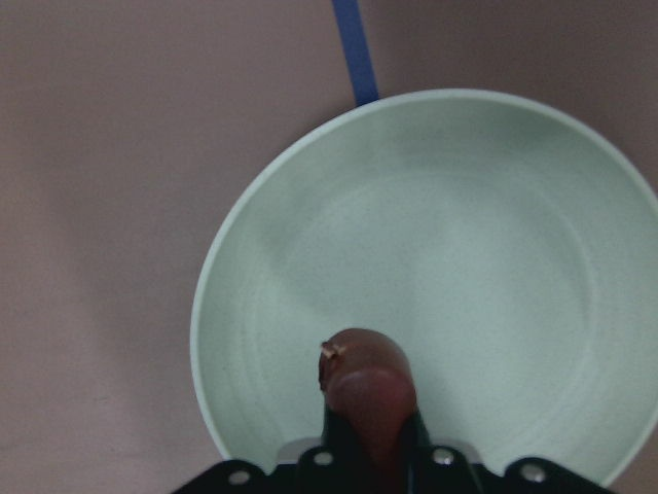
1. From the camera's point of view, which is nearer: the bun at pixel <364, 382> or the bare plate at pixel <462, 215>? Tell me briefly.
The bun is nearer the lens.
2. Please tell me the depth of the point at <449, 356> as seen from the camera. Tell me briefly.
Somewhere near 21.6 cm.
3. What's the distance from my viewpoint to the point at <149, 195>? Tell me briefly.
Depth: 20.3 cm.
